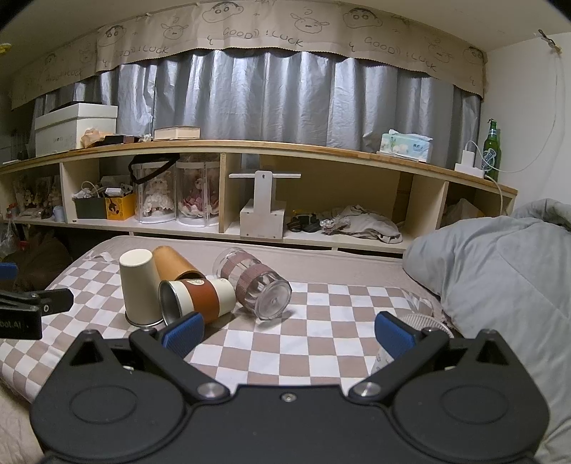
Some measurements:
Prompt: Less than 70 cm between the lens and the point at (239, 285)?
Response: yes

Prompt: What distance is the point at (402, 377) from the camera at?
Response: That's 0.059 m.

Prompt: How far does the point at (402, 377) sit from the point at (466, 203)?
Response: About 1.084 m.

